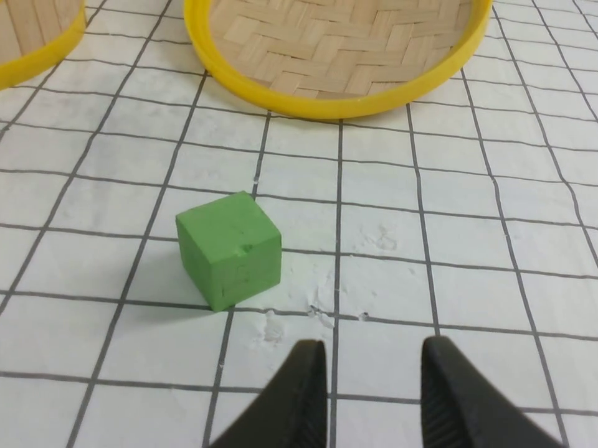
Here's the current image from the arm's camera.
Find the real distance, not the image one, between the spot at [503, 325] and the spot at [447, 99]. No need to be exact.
204 millimetres

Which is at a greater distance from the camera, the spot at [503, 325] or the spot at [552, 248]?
The spot at [552, 248]

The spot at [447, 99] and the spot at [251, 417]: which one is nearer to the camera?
The spot at [251, 417]

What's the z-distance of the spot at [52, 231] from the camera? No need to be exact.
290 millimetres

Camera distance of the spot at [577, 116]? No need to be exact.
406 millimetres

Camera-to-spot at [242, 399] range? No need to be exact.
229 millimetres

